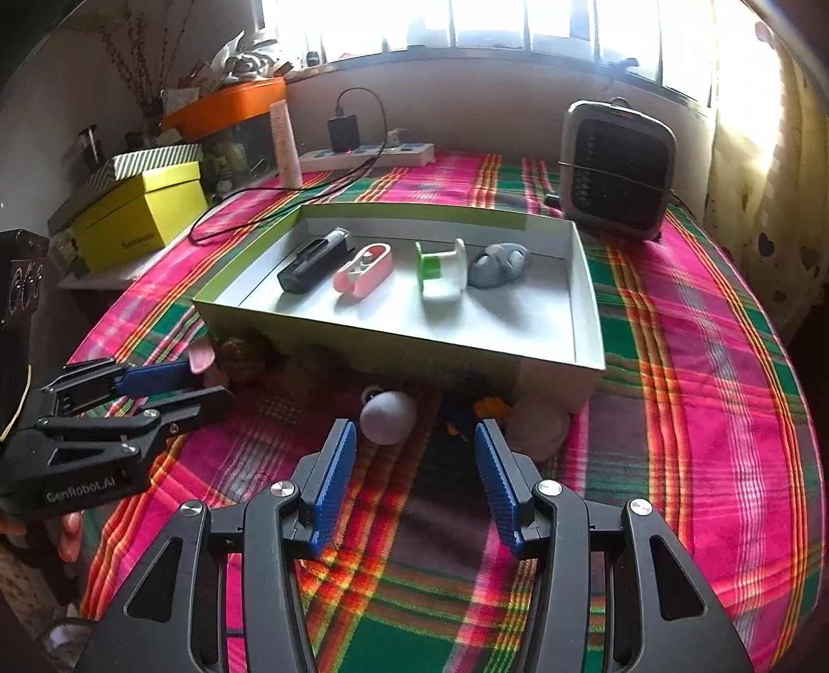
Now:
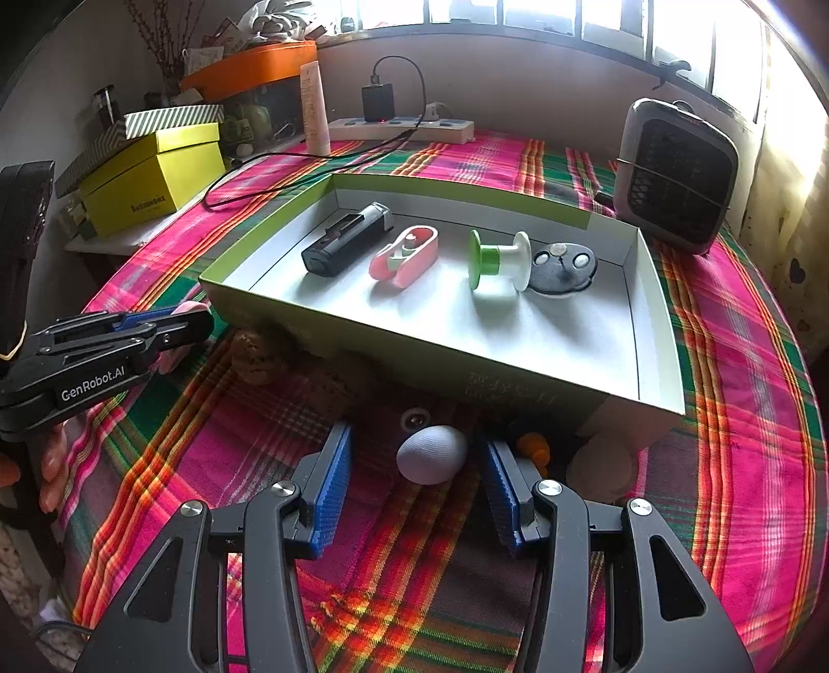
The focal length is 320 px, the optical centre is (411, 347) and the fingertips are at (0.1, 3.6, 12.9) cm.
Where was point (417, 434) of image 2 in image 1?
[372, 401]
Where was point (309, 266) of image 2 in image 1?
[284, 286]
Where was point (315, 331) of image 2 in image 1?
[289, 334]
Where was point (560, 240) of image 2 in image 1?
[497, 242]
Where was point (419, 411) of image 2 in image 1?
[377, 388]
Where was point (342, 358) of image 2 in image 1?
[313, 353]
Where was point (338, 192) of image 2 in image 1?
[308, 221]
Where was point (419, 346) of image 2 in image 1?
[378, 337]
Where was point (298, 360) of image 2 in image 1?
[278, 361]
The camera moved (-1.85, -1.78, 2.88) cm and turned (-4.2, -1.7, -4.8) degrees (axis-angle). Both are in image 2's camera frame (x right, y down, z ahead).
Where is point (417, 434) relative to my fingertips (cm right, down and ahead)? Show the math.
Same point in image 1: (372, 401)
Lens distortion: small
With the camera's turn undone = (372, 401) rotated by (4.2, 1.7, 4.8) degrees = (379, 374)
Disparity in y = 374 - 434 = -60 px
Pixels from centre = 374 - 347 = 27 px
Depth = (focal length * move down - pixels from centre * move ahead) / disparity = (320 * (-1.78) - 27 * 2.88) / (-60) = (-569.6 - 77.76) / (-60) = -647.36 / (-60) = 10.8 cm
Right of the camera = (x - centre x) * depth / focal length = (417 - 411) * 10.8 / 320 = 0.2 cm
Down from the camera = (y - centre y) * depth / focal length = (434 - 347) * 10.8 / 320 = 2.9 cm
From the fingertips = (right, down, depth) - fingertips = (0.2, 2.9, 10.8) - (0.1, 3.6, 12.9) = (0.1, -0.7, -2.1) cm
Between the fingers? maybe
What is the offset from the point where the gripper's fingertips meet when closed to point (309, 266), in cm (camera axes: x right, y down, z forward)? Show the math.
Same point in image 1: (284, 286)
Lens distortion: too large to triangulate
Depth by eye ≈ 19.0 cm
Right of the camera ≈ -6.5 cm
Down from the camera ≈ -5.1 cm
From the fingertips = (right, down, depth) - fingertips = (-6.5, -5.1, 19.0) - (0.1, 3.6, 12.9) = (-6.6, -8.7, 6.1) cm
Between the fingers? no
